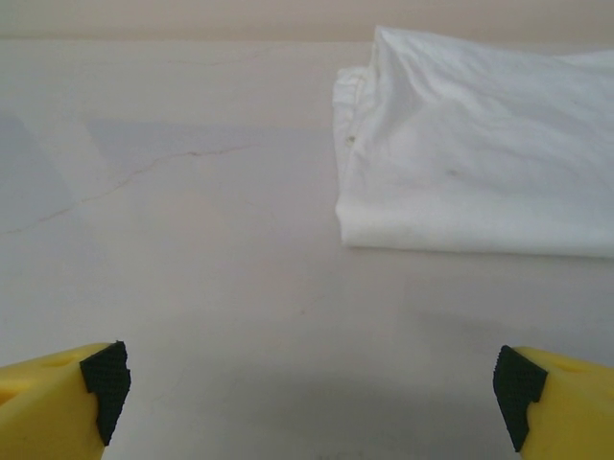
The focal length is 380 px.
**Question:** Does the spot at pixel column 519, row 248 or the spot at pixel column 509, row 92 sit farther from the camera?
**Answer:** spot at pixel column 509, row 92

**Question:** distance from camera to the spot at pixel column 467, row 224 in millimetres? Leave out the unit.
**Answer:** 188

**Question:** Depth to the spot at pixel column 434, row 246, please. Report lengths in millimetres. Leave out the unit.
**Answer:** 196

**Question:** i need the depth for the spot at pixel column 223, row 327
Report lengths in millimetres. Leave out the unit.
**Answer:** 176

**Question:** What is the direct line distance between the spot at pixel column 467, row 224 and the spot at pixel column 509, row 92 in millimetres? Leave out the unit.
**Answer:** 158

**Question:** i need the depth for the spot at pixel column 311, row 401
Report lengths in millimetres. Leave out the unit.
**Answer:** 150

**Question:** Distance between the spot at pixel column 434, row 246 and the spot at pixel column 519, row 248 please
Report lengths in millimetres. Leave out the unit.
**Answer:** 42

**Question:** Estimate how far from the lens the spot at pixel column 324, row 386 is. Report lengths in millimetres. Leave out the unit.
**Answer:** 154

